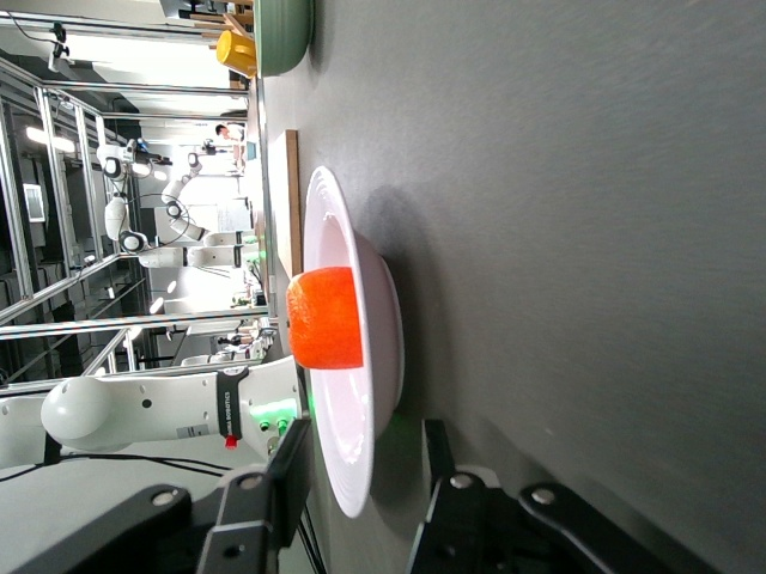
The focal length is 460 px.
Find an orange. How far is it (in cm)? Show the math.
Position in the image: (326, 318)
Opposite edges: (320, 268), (327, 368)
Size in pixels = sqrt((327 - 320)^2 + (368 - 268)^2) = 100 px
True size: about 5.9 cm
Depth = focal length * true size / size in pixels = 460 * 5.9 / 100 = 27.1 cm
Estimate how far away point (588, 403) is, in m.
0.113
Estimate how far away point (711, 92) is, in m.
0.079
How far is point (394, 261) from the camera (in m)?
0.259
